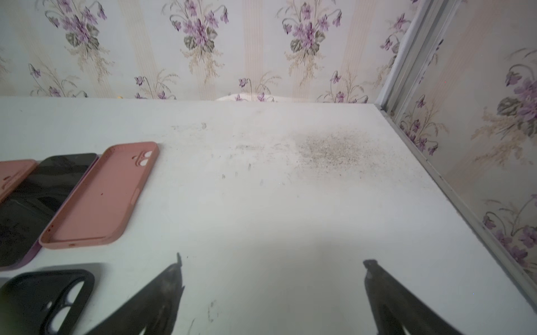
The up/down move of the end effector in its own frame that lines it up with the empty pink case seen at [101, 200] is 2.0in down.
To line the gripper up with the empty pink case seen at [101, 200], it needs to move 8.2in left.
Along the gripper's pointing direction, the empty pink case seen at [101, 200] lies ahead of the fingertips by 4.9in.
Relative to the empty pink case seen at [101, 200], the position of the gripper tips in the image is lower.
